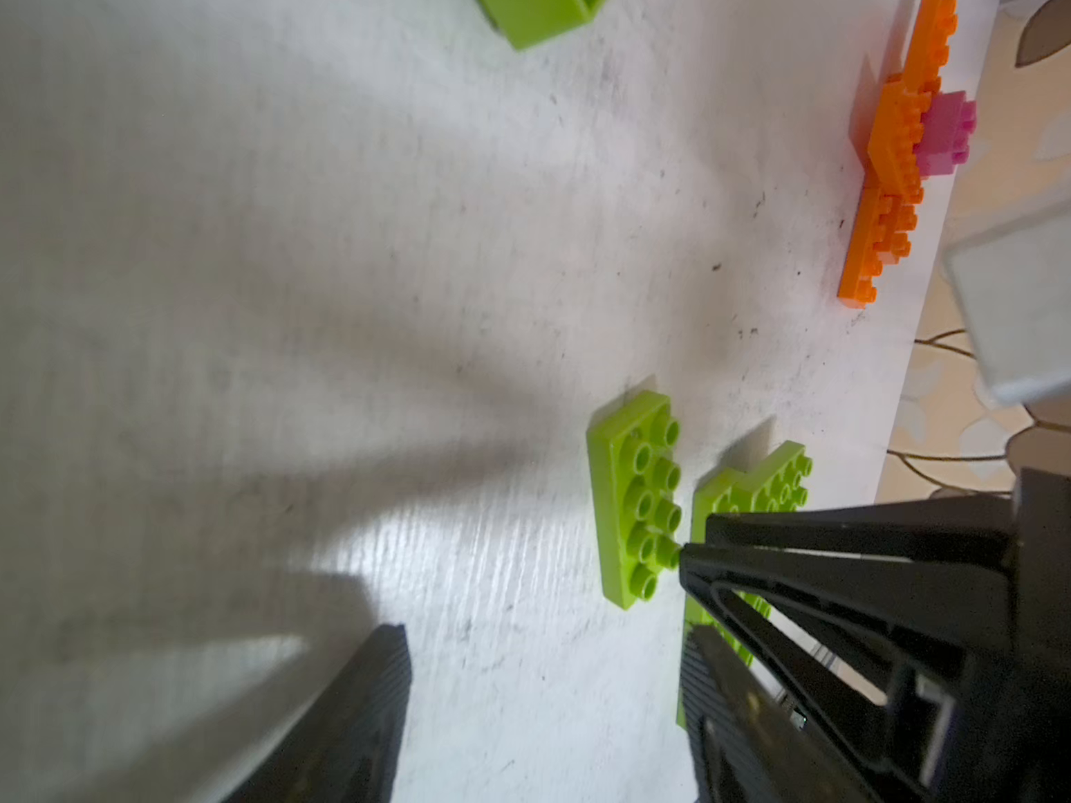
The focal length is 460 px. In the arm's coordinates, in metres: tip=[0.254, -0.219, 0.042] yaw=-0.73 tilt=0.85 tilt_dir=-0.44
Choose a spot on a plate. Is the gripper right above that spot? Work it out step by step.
Plate: at (637, 496)
Where the gripper would land: (464, 587)
Error right in the image ≈ 0.055 m
Error up in the image ≈ 0.008 m
Image right, in the arm's axes = (cos(yaw), sin(yaw)) = (cos(-0.73), sin(-0.73)) = (0.745, -0.667)
Image up, in the arm's axes = (-sin(yaw), cos(yaw)) = (0.667, 0.745)
Move = error right × image right + error up × image up = 0.055 × (0.745, -0.667) + 0.008 × (0.667, 0.745) = (0.046, -0.031) m
New position = tip + move = (0.254, -0.219) + (0.046, -0.031) = (0.300, -0.250) m
Length of the move = √(0.046² + (-0.031)²) = 0.055 m
Lined up (within 0.02 m)? 0.055 ≥ 0.02, so no
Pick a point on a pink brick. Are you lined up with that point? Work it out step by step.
Pink brick: at (948, 130)
Where the gripper would land: (464, 587)
Error right in the image ≈ 0.301 m
Error up in the image ≈ 0.139 m
Image right, in the arm's axes = (cos(yaw), sin(yaw)) = (cos(-0.73), sin(-0.73)) = (0.745, -0.667)
Image up, in the arm's axes = (-sin(yaw), cos(yaw)) = (0.667, 0.745)
Move = error right × image right + error up × image up = 0.301 × (0.745, -0.667) + 0.139 × (0.667, 0.745) = (0.317, -0.097) m
New position = tip + move = (0.254, -0.219) + (0.317, -0.097) = (0.571, -0.316) m
Length of the move = √(0.317² + (-0.097)²) = 0.332 m
Lined up (within 0.02 m)? 0.332 ≥ 0.02, so no
